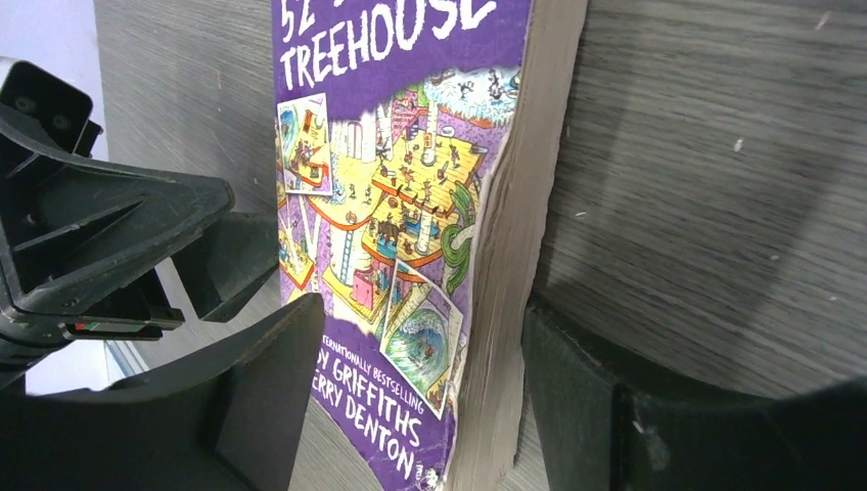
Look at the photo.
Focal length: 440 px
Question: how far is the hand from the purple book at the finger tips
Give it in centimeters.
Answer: 7.5

